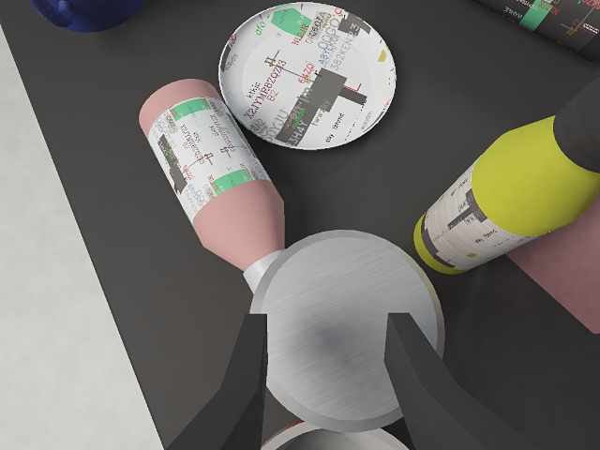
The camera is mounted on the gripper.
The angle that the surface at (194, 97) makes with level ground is 20°.
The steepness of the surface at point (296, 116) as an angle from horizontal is 0°.
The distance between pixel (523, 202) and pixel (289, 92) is 19.2 centimeters.
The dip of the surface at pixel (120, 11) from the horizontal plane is 85°.
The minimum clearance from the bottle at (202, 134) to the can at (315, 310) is 0.6 centimeters.
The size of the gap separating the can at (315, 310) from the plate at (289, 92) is 9.1 centimeters.
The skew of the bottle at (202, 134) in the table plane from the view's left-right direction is 60°.
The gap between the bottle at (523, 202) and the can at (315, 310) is 5.3 centimeters.
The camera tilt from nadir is 18°.
